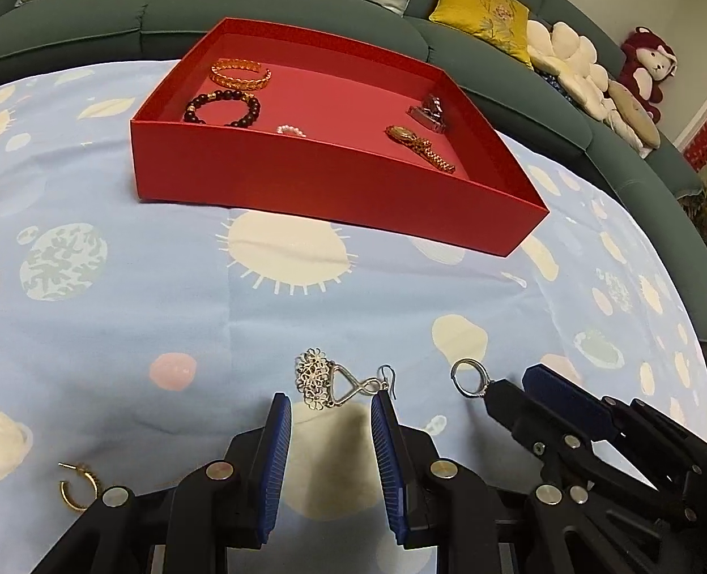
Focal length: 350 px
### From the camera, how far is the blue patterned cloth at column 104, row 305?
12.4 centimetres.

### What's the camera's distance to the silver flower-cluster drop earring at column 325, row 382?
14.0 centimetres.

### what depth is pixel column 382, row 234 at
20.1 centimetres.

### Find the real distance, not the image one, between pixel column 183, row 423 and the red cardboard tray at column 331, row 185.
12.8 centimetres.

